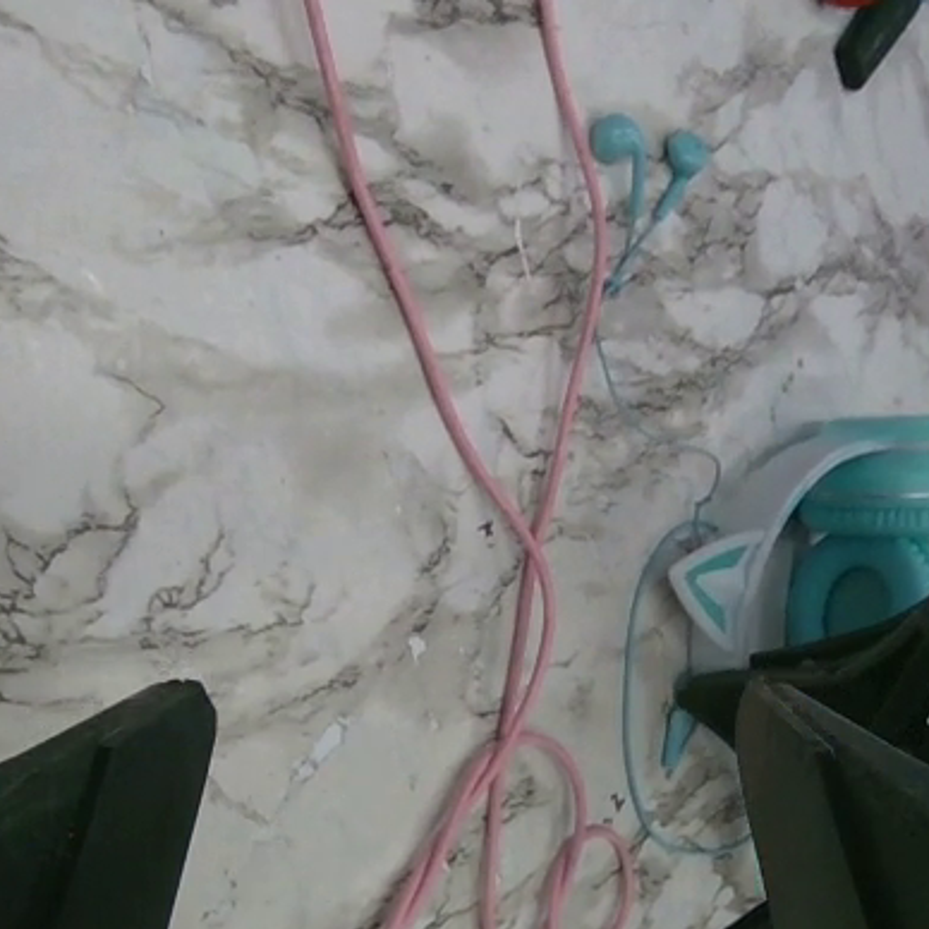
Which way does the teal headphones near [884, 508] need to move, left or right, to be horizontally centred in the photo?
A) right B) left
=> B
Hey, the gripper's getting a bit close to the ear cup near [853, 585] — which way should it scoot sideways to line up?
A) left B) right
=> B
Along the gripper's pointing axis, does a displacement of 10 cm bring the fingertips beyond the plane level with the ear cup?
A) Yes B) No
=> B
